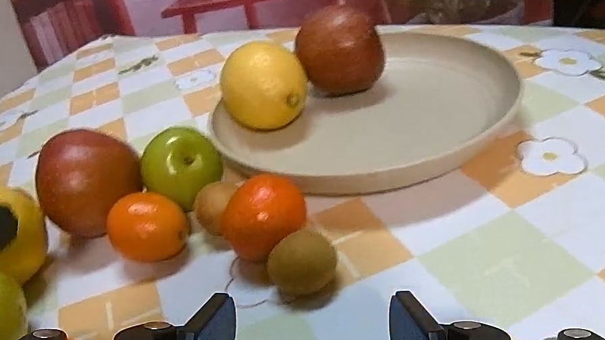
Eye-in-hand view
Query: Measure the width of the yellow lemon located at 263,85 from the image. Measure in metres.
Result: Approximately 0.056 metres
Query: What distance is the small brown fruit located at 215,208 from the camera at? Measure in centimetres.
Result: Approximately 24.0 centimetres
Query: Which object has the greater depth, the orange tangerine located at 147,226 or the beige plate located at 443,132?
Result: The beige plate
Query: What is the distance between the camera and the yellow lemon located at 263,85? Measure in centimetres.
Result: Approximately 29.9 centimetres
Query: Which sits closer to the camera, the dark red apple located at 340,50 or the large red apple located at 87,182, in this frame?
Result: The large red apple
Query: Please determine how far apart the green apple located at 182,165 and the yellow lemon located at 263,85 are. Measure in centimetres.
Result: Approximately 7.7 centimetres
